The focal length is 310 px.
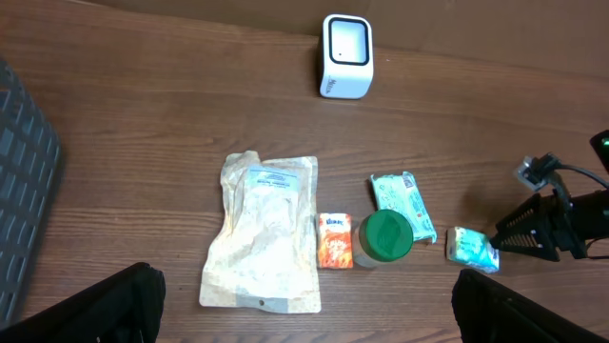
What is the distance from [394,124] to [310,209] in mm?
242

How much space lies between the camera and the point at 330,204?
489 mm

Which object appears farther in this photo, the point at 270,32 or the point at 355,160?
the point at 270,32

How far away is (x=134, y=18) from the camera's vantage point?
0.556 meters

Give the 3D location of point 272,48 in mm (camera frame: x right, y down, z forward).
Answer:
(-63, -238, 590)

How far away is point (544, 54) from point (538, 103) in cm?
11.4

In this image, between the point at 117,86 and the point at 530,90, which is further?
the point at 530,90

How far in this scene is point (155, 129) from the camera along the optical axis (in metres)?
0.480

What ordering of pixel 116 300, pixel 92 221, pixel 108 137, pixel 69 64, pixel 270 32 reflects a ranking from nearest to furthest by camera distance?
pixel 116 300 → pixel 92 221 → pixel 108 137 → pixel 69 64 → pixel 270 32

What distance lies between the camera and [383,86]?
0.608 metres

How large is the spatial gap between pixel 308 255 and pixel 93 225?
11.50 inches

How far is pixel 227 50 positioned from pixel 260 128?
17.2 cm

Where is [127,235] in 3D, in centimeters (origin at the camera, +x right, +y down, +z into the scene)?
(-23.9, 8.5, 41.2)

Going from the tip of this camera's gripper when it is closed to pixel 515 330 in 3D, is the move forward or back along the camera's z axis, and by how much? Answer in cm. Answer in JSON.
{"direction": "back", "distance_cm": 2.7}

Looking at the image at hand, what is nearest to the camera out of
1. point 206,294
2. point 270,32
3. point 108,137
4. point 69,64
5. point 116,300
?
point 116,300

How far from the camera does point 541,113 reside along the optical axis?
26.24 inches

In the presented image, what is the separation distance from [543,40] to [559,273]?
0.477 m

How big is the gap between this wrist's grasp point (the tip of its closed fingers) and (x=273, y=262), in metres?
0.329

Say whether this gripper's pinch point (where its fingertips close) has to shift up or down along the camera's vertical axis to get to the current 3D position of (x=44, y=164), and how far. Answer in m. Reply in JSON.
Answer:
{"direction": "up", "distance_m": 0.043}

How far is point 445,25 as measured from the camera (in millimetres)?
609

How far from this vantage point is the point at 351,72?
52.3cm

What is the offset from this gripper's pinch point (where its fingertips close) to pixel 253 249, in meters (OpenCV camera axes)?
(-0.068, 0.068, 0.314)

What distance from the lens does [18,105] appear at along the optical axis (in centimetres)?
31.0

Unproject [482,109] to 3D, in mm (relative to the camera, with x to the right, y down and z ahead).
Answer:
(367, -131, 636)

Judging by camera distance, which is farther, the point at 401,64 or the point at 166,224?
the point at 401,64

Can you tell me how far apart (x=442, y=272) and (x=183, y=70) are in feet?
1.775

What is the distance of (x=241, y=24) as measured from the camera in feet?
1.963
